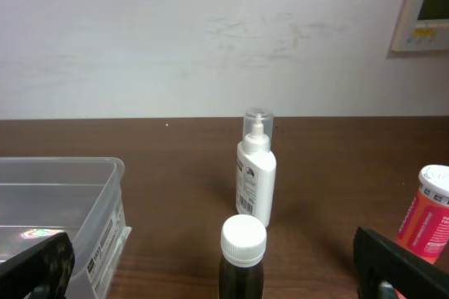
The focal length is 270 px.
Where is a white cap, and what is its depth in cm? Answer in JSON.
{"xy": [244, 235], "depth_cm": 17.6}
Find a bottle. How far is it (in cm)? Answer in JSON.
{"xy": [257, 161], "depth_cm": 28.1}
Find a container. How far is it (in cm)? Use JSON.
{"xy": [15, 199], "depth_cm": 32.2}
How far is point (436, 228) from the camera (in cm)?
18.7
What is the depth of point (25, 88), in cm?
64.0
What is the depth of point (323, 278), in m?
0.27
